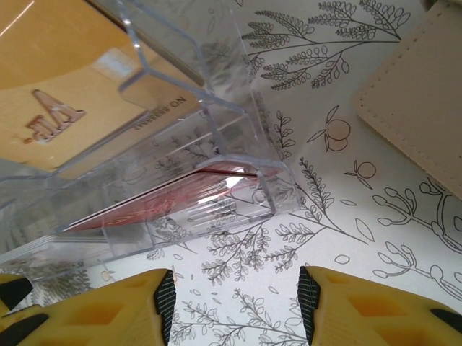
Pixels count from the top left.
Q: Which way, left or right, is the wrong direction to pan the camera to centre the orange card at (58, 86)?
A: right
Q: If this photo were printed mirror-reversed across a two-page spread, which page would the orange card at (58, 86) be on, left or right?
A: right
